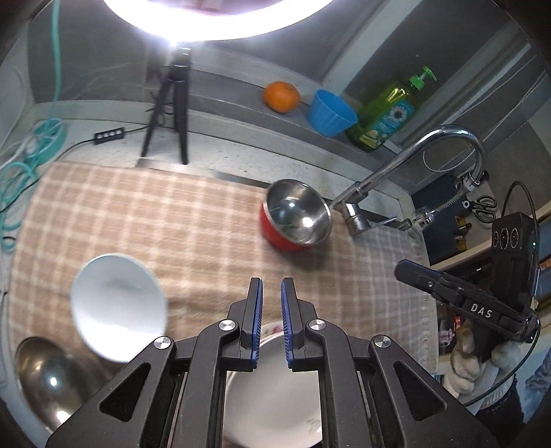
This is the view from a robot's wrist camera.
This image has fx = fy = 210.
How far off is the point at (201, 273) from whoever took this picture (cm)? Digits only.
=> 26.2
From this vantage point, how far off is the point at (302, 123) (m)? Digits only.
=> 0.416
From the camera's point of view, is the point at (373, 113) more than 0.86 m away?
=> No
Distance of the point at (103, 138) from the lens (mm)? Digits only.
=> 283
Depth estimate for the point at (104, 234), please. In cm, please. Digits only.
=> 21.9
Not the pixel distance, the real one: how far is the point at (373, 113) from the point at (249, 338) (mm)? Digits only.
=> 512
